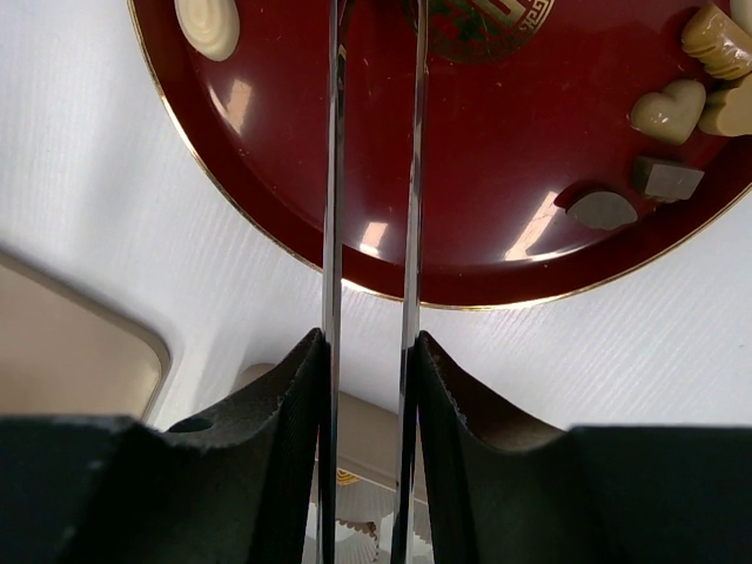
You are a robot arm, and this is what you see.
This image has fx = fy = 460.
Prompt: where's the tan candy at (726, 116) relative to the fingertips? xyz in centimeters, axes x right, y up, z backward
Response: (15.2, 8.9, -4.6)

